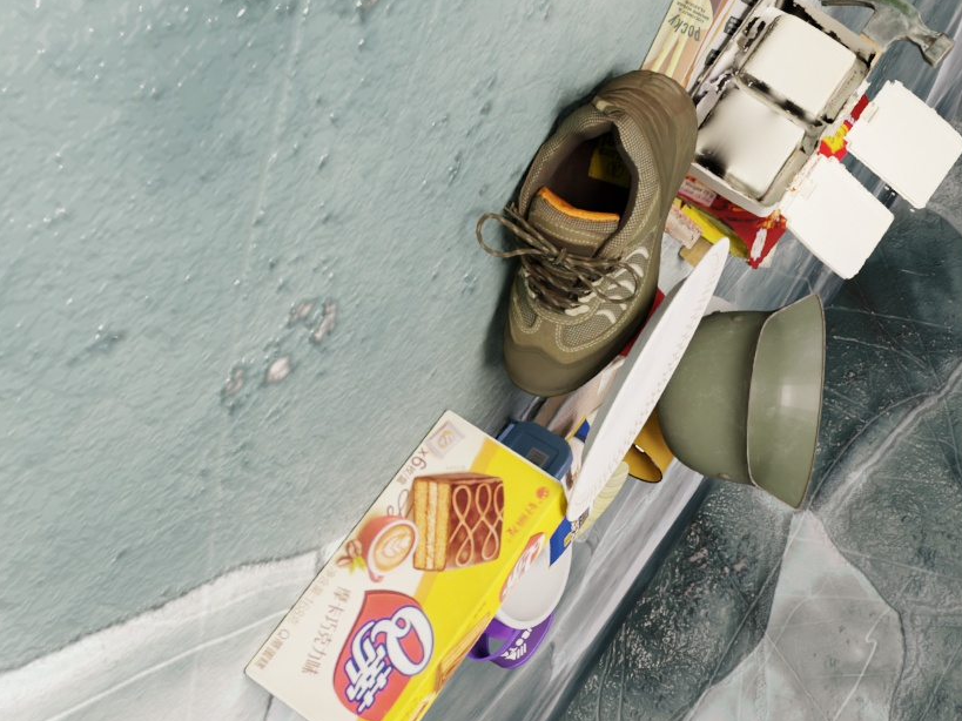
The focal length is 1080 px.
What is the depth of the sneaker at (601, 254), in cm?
68.9
